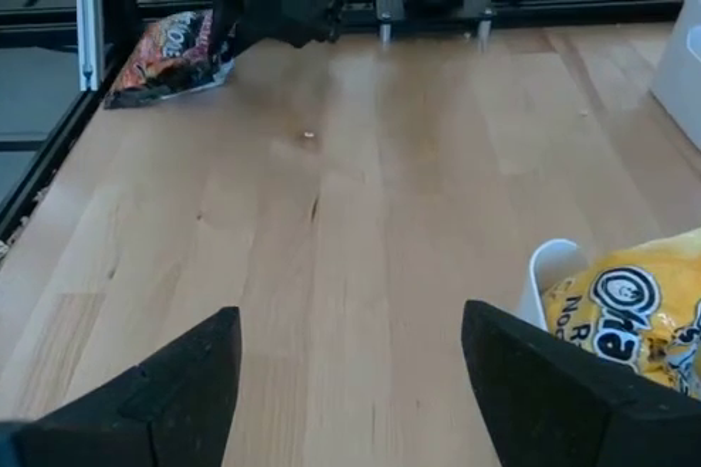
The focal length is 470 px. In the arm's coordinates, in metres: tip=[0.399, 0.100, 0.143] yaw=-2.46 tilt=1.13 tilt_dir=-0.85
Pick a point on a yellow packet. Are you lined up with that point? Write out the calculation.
Yellow packet: pixel (652, 307)
Where the gripper would land if it went straight down: below the picture
Gap right in the picture ≈ 0.110 m
Gap up in the picture ≈ 0.039 m
Picture right, in the arm's axes = (cos(yaw), sin(yaw)) = (cos(-2.46), sin(-2.46)) = (-0.777, -0.630)
Picture up, in the arm's axes = (-sin(yaw), cos(yaw)) = (0.630, -0.777)
Move = gap right × picture right + gap up × picture up = 0.110 × (-0.777, -0.630) + 0.039 × (0.630, -0.777) = (-0.061, -0.100) m
Target = tip + move = (0.399, 0.100) + (-0.061, -0.100) = (0.338, 0.000) m
Distance to move = √((-0.061)² + (-0.100)²) = 0.117 m
Lined up (within 0.02 m)? 0.117 ≥ 0.02, so no
